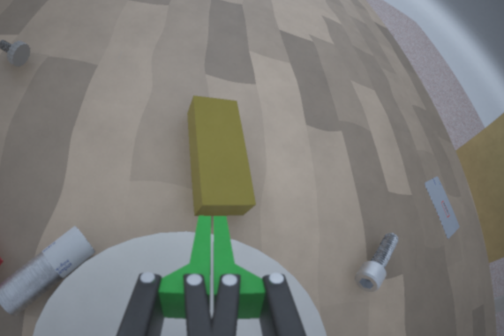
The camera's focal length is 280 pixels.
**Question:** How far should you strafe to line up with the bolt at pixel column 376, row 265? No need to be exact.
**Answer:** Right 0.14 m

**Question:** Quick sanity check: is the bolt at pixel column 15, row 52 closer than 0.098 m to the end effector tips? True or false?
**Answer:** False

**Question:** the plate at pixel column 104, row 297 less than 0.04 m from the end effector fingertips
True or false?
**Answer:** False

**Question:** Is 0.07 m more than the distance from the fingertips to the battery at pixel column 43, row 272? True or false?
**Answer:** False

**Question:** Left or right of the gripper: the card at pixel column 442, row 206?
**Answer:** Right

